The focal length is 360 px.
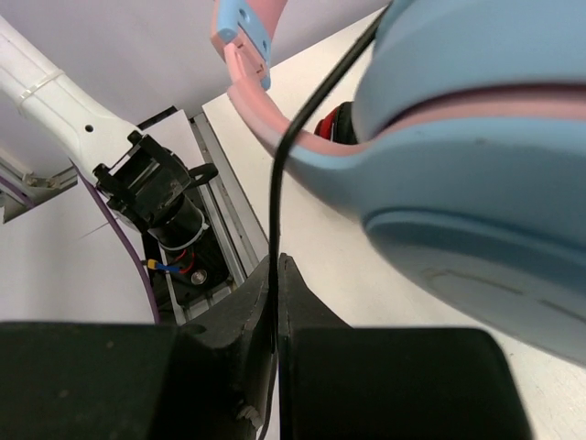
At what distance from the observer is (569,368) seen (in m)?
0.271

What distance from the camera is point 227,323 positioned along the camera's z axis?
0.080 meters

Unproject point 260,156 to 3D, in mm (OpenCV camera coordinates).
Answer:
(-48, -100, 520)

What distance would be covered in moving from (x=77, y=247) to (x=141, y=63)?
1.031ft

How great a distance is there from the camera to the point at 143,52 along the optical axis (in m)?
0.579

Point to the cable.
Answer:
(282, 165)

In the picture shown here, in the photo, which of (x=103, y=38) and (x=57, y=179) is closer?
(x=103, y=38)

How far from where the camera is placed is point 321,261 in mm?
391

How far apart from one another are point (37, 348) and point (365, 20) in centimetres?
74.0

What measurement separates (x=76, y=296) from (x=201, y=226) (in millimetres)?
201

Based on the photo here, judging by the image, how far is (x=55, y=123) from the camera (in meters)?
0.318

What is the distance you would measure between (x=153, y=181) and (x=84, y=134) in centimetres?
7.3

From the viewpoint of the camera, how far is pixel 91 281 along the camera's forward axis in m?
0.481

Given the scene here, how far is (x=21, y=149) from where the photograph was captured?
59.9cm

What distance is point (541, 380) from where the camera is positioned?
0.272m

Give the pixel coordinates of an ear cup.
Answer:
(476,147)

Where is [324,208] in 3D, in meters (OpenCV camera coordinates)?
(0.037, -0.020, 0.426)

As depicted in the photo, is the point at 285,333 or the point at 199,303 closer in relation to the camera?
the point at 285,333

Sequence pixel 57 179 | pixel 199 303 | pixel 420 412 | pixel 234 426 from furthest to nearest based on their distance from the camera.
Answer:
pixel 57 179 → pixel 199 303 → pixel 234 426 → pixel 420 412
